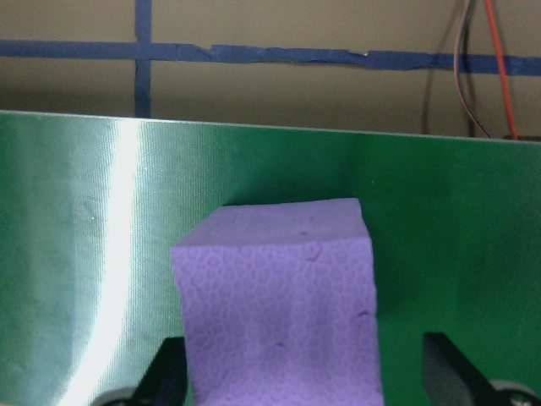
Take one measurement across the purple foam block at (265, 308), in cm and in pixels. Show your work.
Actual size ≈ 6.0 cm
Edge pixels: (182, 314), (376, 301)
Size in the image = √((376 − 182)² + (314 − 301)²) = 194 px
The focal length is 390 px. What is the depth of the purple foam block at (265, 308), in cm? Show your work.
Depth = focal length × actual size ÷ size in the image = 390 × 6.0 ÷ 194 = 12.1 cm
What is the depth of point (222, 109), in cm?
23.8
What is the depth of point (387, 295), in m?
0.169
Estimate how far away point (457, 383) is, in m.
0.117
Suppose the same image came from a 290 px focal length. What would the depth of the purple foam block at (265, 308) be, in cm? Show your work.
Depth = focal length × actual size ÷ size in the image = 290 × 6.0 ÷ 194 = 9.0 cm
